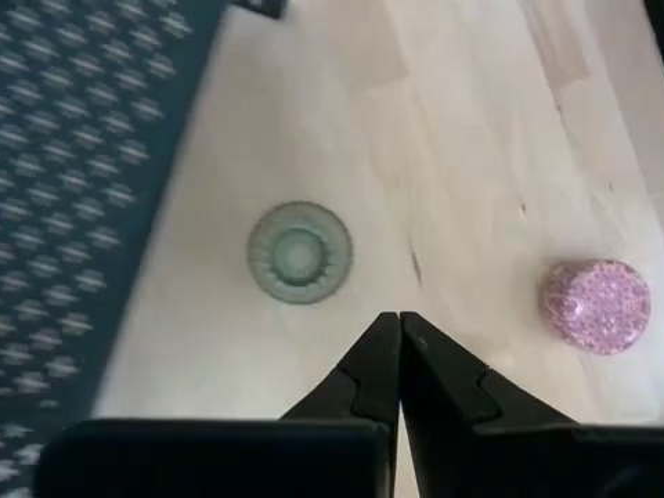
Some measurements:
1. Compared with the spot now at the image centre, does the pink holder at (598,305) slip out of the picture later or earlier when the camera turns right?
Later.
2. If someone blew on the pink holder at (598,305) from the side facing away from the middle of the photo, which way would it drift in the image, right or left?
Left.
